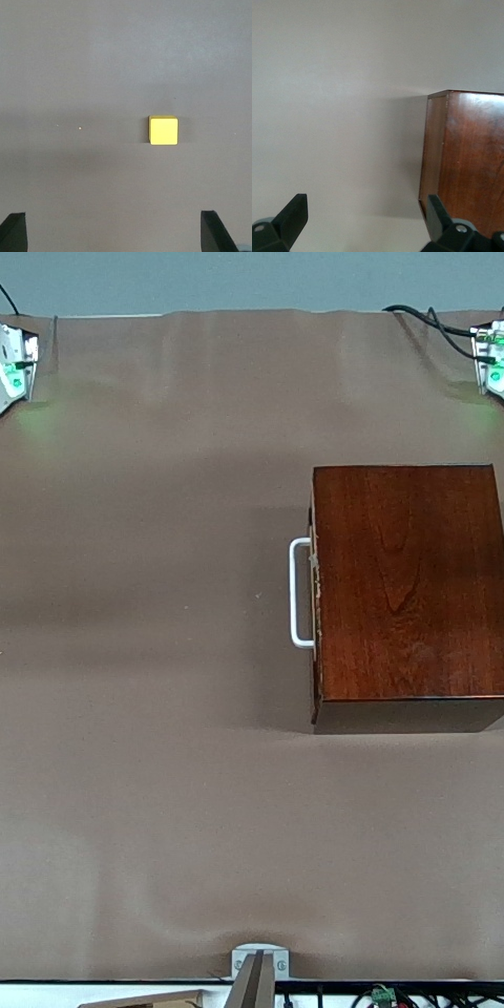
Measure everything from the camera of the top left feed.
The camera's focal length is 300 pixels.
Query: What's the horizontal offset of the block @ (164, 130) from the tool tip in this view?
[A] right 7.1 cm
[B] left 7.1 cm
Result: A
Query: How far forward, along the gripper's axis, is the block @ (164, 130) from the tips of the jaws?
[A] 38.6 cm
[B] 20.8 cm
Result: A
